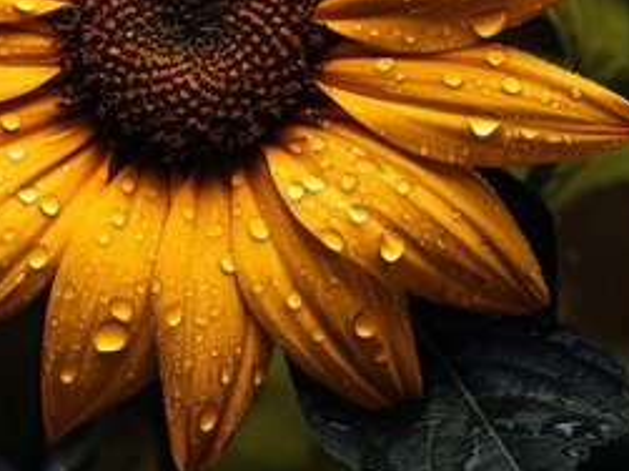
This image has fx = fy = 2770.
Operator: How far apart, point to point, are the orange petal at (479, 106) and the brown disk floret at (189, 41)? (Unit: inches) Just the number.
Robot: 1.9
